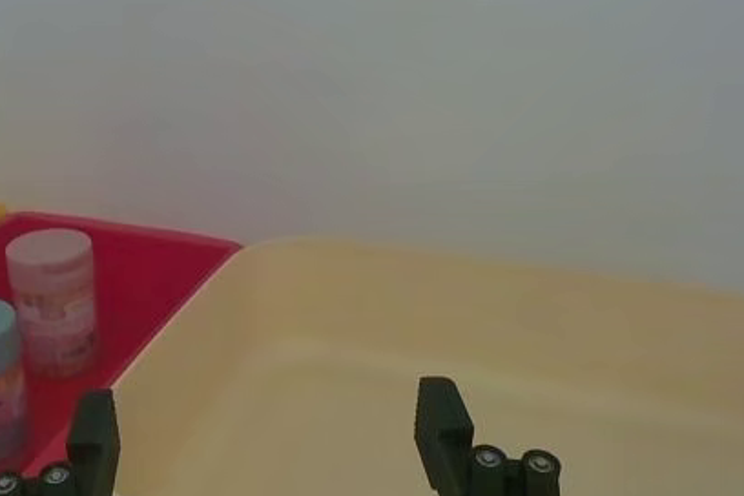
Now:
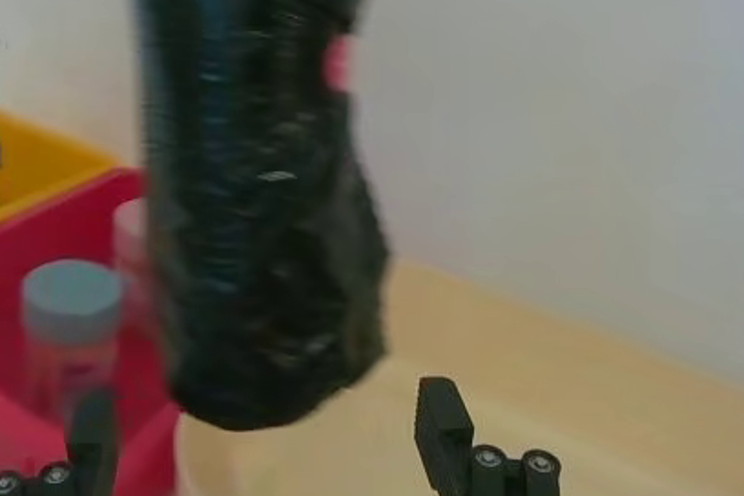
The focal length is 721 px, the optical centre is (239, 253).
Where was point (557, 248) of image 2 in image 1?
[458, 200]
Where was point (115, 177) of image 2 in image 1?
[7, 221]
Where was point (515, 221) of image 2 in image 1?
[412, 182]
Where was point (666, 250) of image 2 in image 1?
[559, 177]
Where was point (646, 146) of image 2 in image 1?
[514, 80]
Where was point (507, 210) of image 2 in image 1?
[402, 173]
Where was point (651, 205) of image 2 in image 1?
[534, 135]
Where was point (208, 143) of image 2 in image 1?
moved
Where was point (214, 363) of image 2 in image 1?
moved
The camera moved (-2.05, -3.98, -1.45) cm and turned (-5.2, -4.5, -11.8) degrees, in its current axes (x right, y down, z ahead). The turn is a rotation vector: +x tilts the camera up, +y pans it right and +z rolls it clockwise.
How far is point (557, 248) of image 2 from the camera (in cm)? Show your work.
Match in image 1: (458, 200)
Lens distortion: small
Corrected for the turn = (458, 200) rotated by (5.2, 4.5, 11.8) degrees = (537, 185)
Shift in y = 185 - 248 = -63 px
Pixels from centre = 185 - 253 = -68 px
Depth = (focal length × move down - pixels from centre × move ahead) / shift = (721 × (-3.98) - (-68) × (-1.45)) / (-63) = (-2869.58 - 98.6) / (-63) = -2968.18 / (-63) = 47.1 cm
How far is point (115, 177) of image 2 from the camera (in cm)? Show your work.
Match in image 1: (7, 221)
Lens distortion: small
Corrected for the turn = (7, 221) rotated by (5.2, 4.5, 11.8) degrees = (83, 116)
Shift in y = 116 - 177 = -61 px
Pixels from centre = 116 - 253 = -137 px
Depth = (focal length × move down - pixels from centre × move ahead) / shift = (721 × (-3.98) - (-137) × (-1.45)) / (-61) = (-2869.58 - 198.65) / (-61) = -3068.23 / (-61) = 50.3 cm
